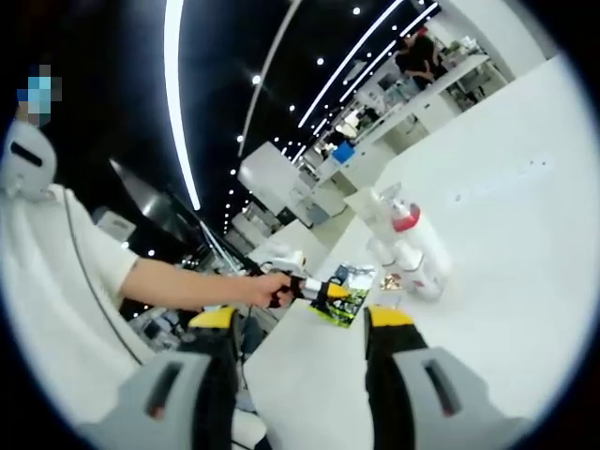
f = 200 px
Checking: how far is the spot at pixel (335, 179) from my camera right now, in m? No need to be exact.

It's roughly 3.85 m from the lens.

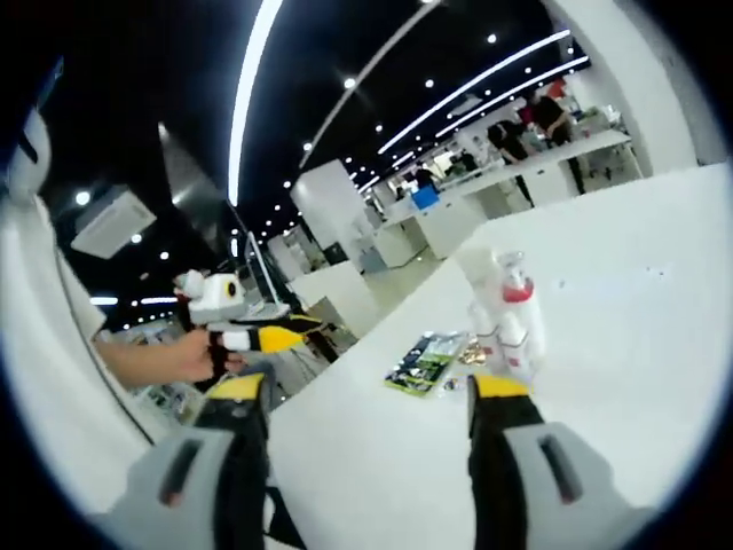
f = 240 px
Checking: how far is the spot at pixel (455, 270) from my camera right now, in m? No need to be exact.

It's roughly 0.74 m from the lens.

